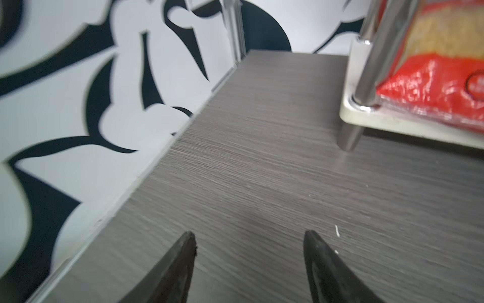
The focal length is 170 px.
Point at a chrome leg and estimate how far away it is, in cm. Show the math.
Pixel: (352, 131)
Endpoints: (339, 133), (358, 140)
Size in the image = √((358 - 339)² + (140 - 133)²) = 20 px
Physical size ≈ 2.4 cm
Depth = focal length · physical size / size in the image = 170 · 2.4 / 20 = 20.4 cm
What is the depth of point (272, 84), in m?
0.345
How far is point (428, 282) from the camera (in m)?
0.132
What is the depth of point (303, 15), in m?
0.383
